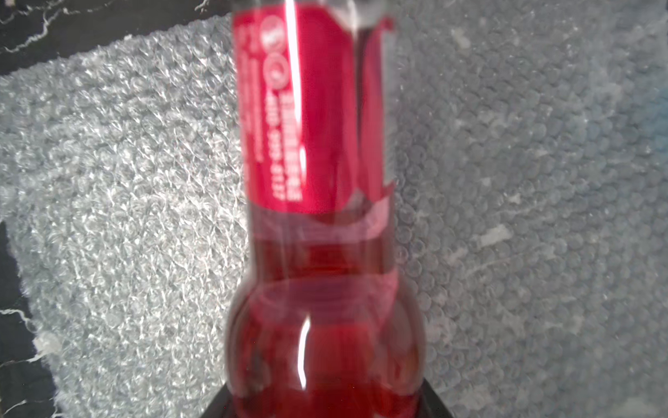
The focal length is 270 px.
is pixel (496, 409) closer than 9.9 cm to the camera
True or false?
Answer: false
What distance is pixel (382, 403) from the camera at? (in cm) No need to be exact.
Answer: 7 cm
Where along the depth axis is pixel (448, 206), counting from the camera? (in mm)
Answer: 167 mm
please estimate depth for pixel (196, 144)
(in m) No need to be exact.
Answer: 0.15 m
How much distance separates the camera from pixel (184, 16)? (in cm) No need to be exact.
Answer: 15 cm
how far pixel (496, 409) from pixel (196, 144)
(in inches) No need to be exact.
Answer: 9 in
